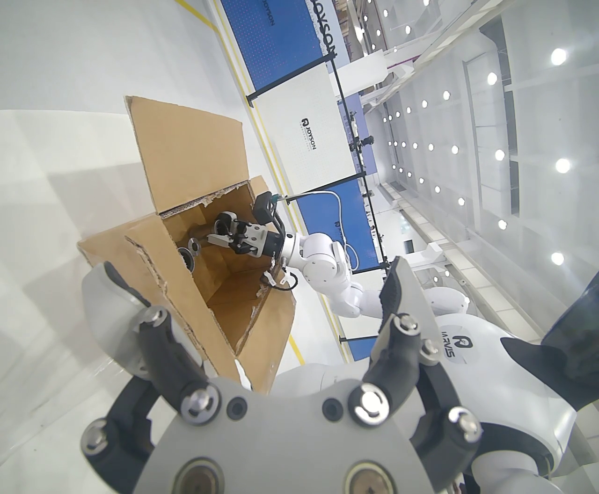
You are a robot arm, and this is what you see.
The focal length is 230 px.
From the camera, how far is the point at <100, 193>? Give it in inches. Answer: The point at <100, 193> sits about 13.7 inches away.
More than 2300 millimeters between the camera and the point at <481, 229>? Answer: yep
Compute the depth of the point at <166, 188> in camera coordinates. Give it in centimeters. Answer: 26.4 centimeters, roughly.
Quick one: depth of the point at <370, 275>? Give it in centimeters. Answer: Maybe 372.4 centimeters.
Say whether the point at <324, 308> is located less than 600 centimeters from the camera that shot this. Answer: yep
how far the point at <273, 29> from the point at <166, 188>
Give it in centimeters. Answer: The distance is about 327.1 centimeters.
